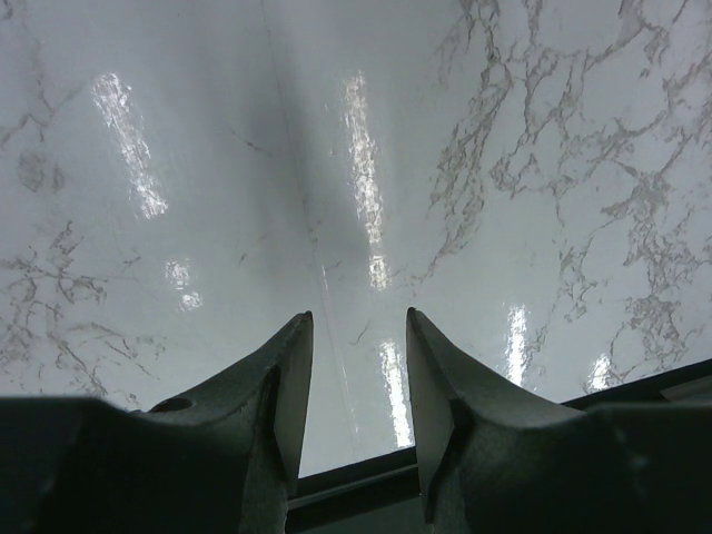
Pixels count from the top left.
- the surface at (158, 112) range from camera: 135 mm.
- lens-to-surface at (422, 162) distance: 162 mm.
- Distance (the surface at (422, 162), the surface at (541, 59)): 56 mm.
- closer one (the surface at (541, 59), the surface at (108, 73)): The surface at (108, 73).
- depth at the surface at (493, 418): 63 mm.
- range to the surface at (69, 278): 151 mm.
